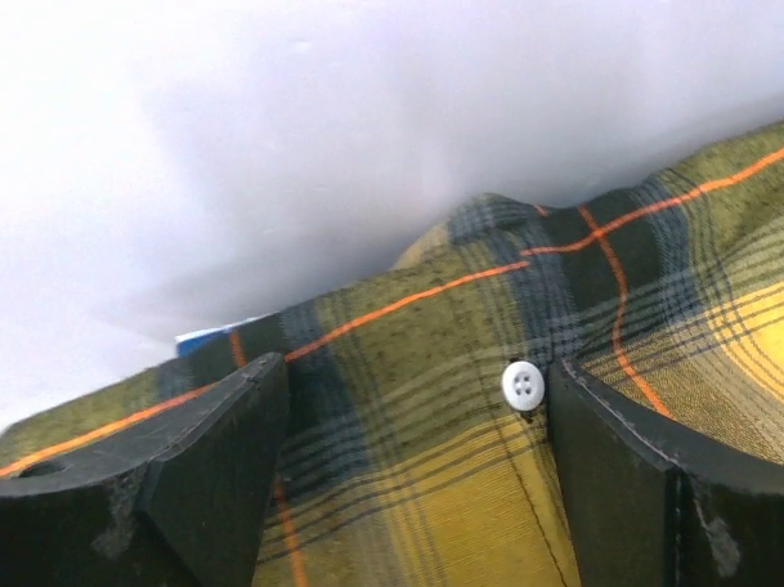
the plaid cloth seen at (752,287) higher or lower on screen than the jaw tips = Higher
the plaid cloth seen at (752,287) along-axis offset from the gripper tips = 28 millimeters
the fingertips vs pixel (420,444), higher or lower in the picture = Higher
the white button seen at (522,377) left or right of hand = Right
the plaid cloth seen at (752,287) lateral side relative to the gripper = Right
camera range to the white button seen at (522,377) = 147 millimeters
